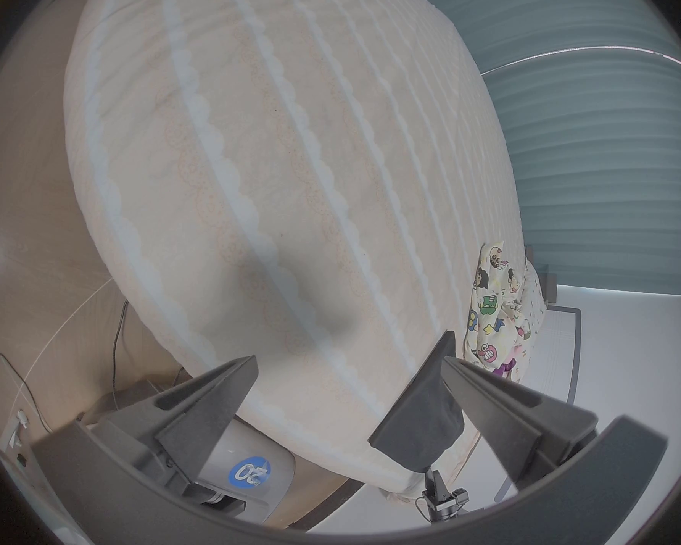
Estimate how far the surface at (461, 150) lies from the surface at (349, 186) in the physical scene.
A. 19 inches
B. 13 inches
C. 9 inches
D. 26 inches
B
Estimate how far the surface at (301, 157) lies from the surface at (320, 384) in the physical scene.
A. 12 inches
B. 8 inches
B
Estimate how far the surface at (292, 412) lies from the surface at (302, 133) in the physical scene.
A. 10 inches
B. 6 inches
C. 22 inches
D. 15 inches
A
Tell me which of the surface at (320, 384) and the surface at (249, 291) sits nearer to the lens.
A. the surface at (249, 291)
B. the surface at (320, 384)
A
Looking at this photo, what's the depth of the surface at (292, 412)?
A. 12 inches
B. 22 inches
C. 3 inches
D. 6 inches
D
